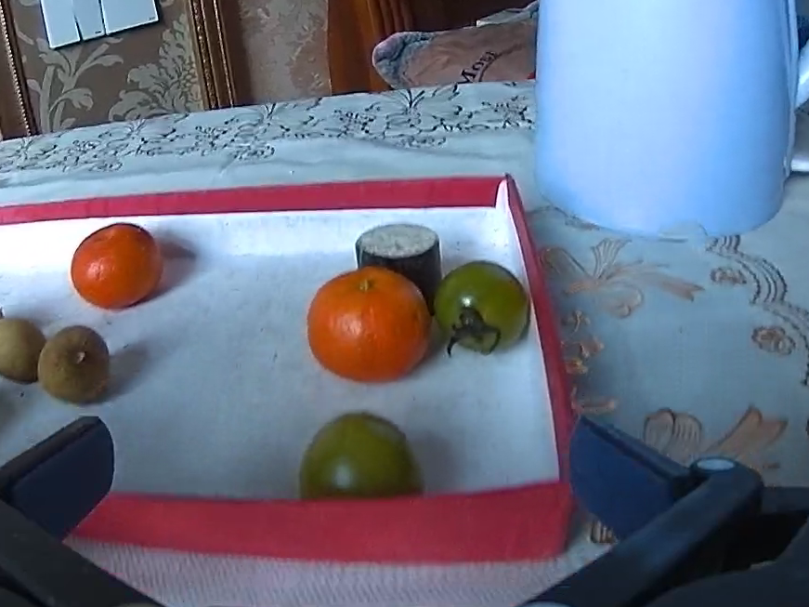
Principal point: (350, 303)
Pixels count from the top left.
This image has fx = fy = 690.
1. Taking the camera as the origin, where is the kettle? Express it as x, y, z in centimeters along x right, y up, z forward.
(16.0, 8.5, 29.7)
